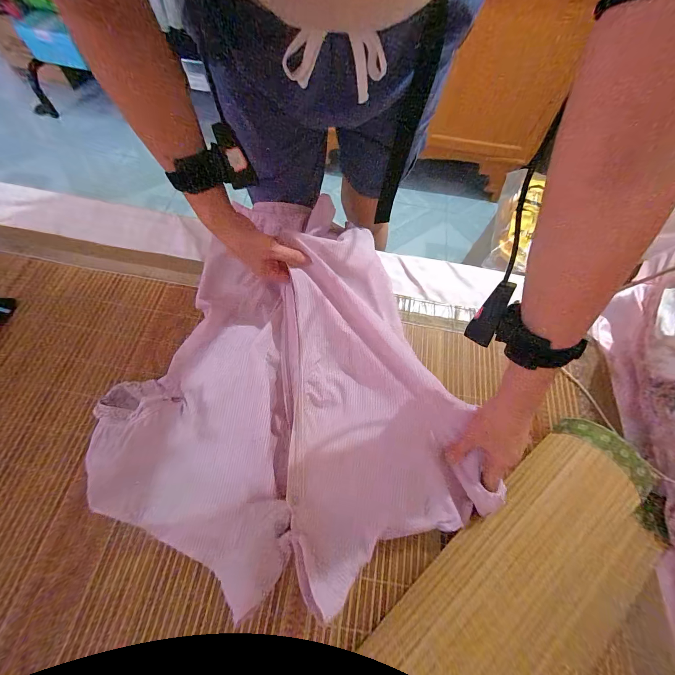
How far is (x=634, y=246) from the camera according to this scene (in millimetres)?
204

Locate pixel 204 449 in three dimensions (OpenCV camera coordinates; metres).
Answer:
(-0.179, 0.151, 0.393)

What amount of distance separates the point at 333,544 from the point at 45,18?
2119 millimetres

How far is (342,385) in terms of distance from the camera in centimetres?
42.0

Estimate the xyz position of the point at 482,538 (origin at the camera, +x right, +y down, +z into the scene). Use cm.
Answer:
(17.1, 23.8, 34.6)

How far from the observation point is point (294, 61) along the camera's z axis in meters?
0.322

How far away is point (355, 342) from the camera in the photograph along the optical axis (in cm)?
42.6

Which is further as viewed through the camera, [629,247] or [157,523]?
[157,523]

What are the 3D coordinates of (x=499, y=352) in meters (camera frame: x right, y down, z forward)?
(0.274, 0.025, 0.497)

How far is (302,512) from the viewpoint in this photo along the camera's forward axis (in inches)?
13.97

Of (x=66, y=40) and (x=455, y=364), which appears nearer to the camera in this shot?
(x=455, y=364)

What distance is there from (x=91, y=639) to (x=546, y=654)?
51.4cm

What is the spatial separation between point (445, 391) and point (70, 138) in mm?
2023

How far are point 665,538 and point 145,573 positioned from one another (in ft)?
2.155

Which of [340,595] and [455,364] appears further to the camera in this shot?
[455,364]

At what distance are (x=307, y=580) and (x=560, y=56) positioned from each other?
1535 mm

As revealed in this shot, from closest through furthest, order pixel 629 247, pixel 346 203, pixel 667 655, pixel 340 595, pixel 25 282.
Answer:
1. pixel 629 247
2. pixel 340 595
3. pixel 667 655
4. pixel 25 282
5. pixel 346 203

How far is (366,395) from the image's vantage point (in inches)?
16.25

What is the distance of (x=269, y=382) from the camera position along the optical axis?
430 mm

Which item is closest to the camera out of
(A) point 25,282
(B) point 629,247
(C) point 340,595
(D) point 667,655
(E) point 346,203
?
(B) point 629,247

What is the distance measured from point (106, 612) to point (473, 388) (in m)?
0.553

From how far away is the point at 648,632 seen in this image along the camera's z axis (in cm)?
34.8

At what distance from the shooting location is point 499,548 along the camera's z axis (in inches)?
13.11
